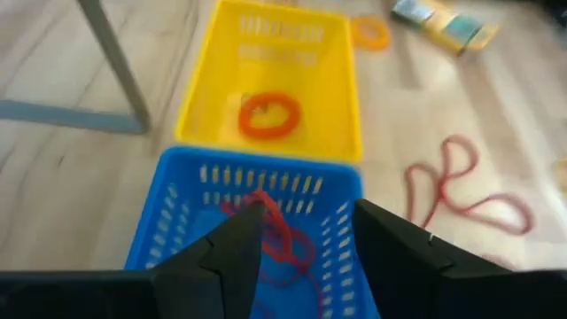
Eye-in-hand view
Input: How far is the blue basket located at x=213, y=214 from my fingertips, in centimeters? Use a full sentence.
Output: The gap between the jaw tips and the blue basket located at x=213, y=214 is about 11.0 centimeters.
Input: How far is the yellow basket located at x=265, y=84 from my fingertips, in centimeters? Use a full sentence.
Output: The gap between the jaw tips and the yellow basket located at x=265, y=84 is about 19.0 centimeters.
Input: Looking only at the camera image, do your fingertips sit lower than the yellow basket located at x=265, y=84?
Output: Yes.
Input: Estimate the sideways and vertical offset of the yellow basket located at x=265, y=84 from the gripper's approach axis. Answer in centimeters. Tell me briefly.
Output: It's 3.0 centimeters left and 3.2 centimeters up.
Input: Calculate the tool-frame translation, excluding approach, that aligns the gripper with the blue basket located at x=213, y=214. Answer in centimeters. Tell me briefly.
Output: Move the gripper 6.1 centimeters left and 4.7 centimeters down.
